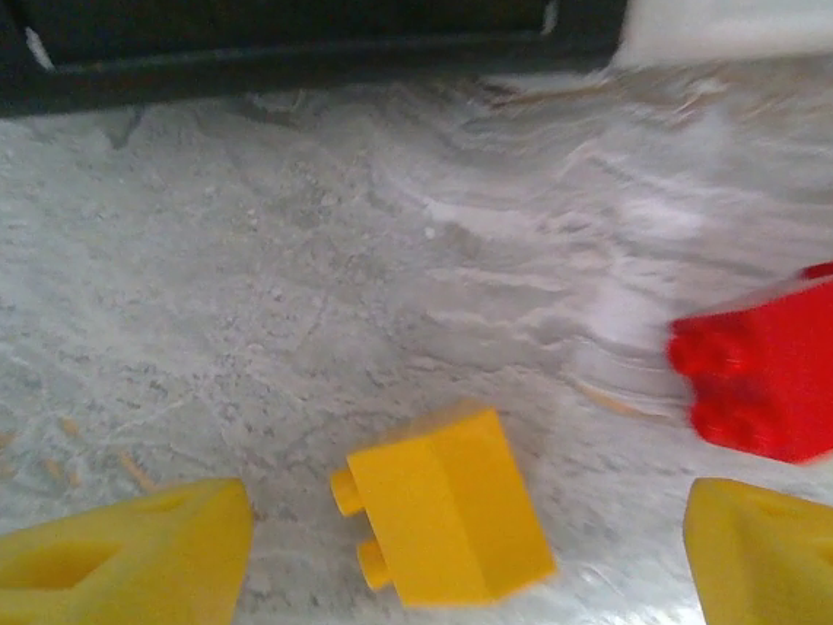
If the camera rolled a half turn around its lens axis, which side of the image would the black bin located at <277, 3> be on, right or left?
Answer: right
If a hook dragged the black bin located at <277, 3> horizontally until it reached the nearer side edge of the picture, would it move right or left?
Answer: left
